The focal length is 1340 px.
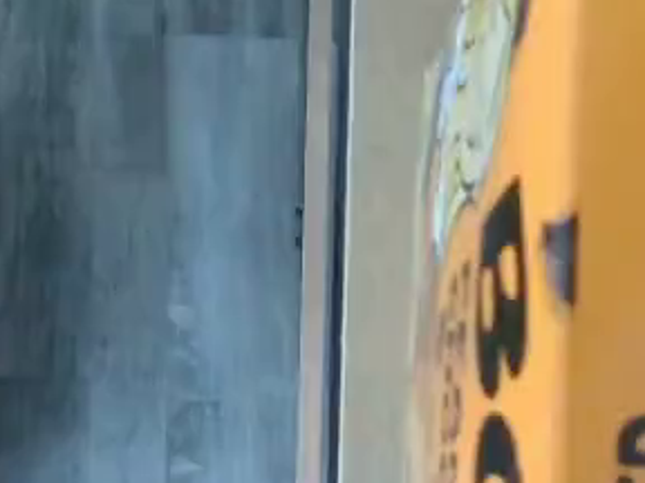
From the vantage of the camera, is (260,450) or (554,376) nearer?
(554,376)

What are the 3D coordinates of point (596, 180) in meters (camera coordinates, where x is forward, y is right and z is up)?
(0.116, 0.024, 0.005)

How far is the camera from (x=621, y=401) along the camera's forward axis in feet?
0.376

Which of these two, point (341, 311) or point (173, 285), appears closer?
point (341, 311)

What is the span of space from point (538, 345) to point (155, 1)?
917mm

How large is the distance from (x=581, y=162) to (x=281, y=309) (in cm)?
87.6

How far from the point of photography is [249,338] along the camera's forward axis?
3.231ft

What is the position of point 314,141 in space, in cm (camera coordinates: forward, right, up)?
(92.5, -0.5, 6.7)

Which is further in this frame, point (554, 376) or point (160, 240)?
point (160, 240)

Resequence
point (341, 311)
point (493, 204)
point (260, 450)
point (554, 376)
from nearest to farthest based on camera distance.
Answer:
point (554, 376)
point (493, 204)
point (341, 311)
point (260, 450)

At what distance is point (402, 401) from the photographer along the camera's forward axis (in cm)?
26.0

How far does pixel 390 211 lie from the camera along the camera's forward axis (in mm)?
266

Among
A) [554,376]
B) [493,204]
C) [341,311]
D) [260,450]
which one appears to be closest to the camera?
[554,376]

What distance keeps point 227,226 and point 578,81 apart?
0.881 meters

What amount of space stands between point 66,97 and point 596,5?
908 millimetres

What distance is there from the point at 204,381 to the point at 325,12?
0.274 metres

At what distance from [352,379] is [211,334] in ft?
2.387

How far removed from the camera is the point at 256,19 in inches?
39.80

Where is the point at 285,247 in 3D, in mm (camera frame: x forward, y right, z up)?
(994, -27, -4)

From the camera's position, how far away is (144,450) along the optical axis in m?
0.972

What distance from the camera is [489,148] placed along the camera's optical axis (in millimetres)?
148

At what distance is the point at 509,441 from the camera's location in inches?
5.05

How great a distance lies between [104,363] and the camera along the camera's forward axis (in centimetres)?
97.8
